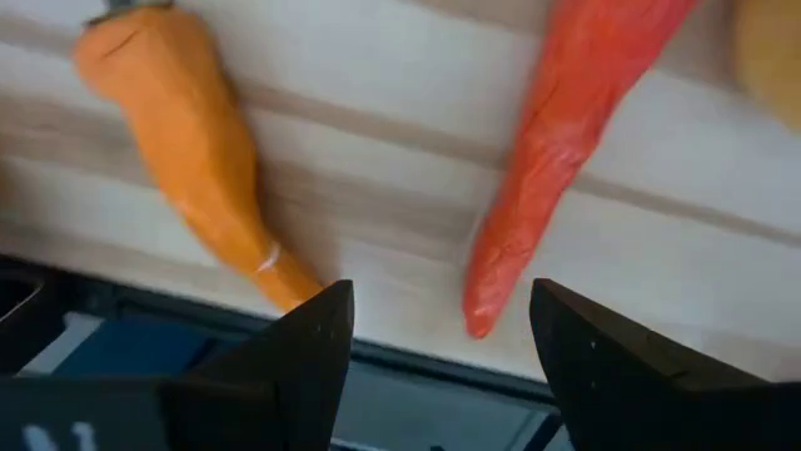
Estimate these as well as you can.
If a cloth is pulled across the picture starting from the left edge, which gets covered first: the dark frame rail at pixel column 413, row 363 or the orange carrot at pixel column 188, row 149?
The orange carrot
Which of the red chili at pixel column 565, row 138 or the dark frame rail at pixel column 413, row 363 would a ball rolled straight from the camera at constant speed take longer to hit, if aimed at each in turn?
The dark frame rail
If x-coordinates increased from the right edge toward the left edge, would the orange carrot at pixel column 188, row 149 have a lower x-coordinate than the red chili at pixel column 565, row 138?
No
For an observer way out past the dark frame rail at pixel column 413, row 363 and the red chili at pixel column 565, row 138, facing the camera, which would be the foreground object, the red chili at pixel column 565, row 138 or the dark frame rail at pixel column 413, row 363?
The dark frame rail
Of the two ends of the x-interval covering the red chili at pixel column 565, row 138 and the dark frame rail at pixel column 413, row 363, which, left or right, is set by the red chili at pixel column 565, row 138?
Right
